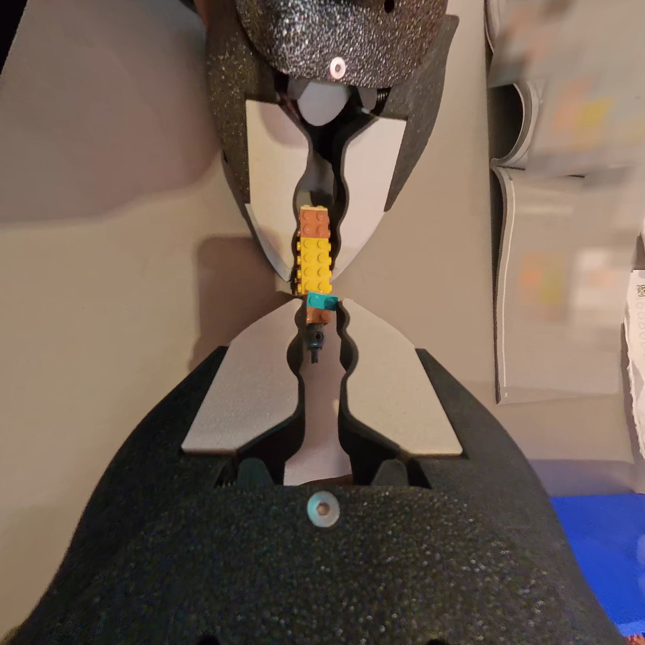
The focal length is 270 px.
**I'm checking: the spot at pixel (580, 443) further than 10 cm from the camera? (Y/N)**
Y.

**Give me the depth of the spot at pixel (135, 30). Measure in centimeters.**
~16.6 cm.

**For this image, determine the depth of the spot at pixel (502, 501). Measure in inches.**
~2.2 in.

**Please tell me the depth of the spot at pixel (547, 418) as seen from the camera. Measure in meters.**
~0.226 m.

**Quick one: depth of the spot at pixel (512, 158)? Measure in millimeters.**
~199 mm.

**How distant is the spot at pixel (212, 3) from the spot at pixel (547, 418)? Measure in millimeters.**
~321 mm.

